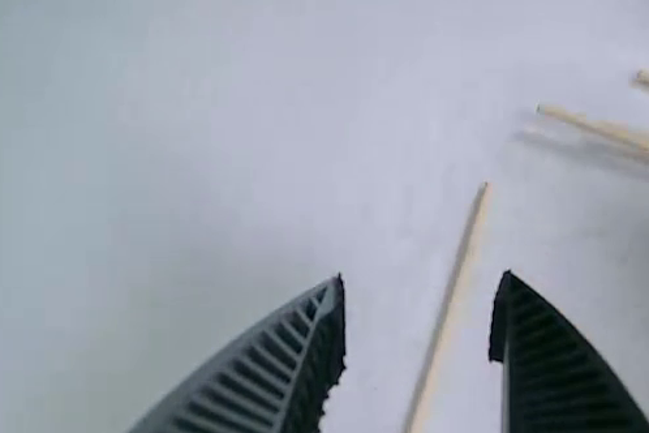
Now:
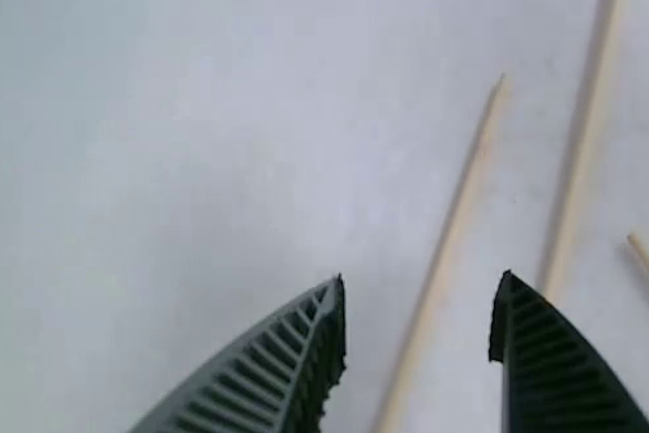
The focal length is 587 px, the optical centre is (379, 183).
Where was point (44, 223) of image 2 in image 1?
[100, 301]
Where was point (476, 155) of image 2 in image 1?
[466, 250]
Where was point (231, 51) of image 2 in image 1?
[255, 146]
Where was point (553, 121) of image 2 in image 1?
[527, 223]
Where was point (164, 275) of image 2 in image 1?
[211, 349]
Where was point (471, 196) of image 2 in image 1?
[463, 285]
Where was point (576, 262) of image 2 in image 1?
hidden
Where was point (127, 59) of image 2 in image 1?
[161, 149]
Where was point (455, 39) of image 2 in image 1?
[446, 146]
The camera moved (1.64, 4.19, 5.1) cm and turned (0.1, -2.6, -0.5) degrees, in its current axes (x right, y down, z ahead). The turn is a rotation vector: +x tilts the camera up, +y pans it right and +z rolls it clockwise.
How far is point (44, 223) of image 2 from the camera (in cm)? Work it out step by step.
Match in image 1: (100, 301)
Lens distortion: small
Corrected for the turn = (100, 301) rotated by (-0.1, 2.6, 0.5) degrees = (131, 297)
Parallax in x = 131 − 44 = 87 px
Pixels from centre = 131 − 379 = -248 px
Depth = (focal length × move right − pixels from centre × move ahead) / parallax = (587 × 1.64 − (-248) × 5.1) / 87 = (962.68 − (-1264.8)) / 87 = 2227.48 / 87 = 25.6 cm
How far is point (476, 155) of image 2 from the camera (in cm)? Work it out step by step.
Match in image 1: (466, 250)
Lens distortion: small
Corrected for the turn = (466, 250) rotated by (-0.1, 2.6, 0.5) degrees = (493, 252)
Parallax in y = 252 − 155 = 97 px
Pixels from centre = 252 − 183 = 69 px
Depth = (focal length × move down − pixels from centre × move ahead) / parallax = (587 × 4.19 − 69 × 5.1) / 97 = (2459.53 − 351.9) / 97 = 2107.63 / 97 = 21.7 cm
